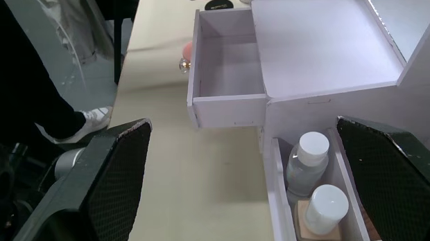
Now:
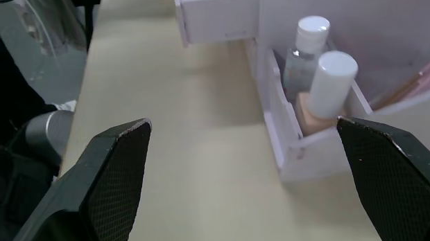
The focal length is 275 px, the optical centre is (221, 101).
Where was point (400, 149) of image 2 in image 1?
on the gripper
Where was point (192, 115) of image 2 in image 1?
[201, 186]
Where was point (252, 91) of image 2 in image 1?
[260, 165]
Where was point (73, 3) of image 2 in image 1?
[104, 17]
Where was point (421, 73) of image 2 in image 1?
hidden
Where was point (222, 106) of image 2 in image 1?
[230, 180]
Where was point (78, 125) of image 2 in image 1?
hidden
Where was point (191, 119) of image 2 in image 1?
[199, 190]
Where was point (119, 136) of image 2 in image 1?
on the gripper
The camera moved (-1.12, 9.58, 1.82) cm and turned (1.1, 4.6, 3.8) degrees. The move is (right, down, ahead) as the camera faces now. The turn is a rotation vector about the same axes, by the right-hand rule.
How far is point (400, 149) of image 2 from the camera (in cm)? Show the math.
Same point in image 1: it moves with the camera, so can't triangulate
Estimated depth ≈ 7.0 cm
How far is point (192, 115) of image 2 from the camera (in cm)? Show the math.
Same point in image 1: (201, 186)
Lens distortion: small
With the camera's turn undone = (201, 186) rotated by (-1.1, -4.6, -3.8) degrees = (184, 194)
Disparity in y = 194 - 115 = 79 px
Pixels from centre = 194 - 101 = 93 px
Depth = (focal length × move down - pixels from centre × move ahead) / disparity = (275 × 9.58 - 93 × 1.82) / 79 = (2634.5 - 169.26) / 79 = 2465.24 / 79 = 31.2 cm
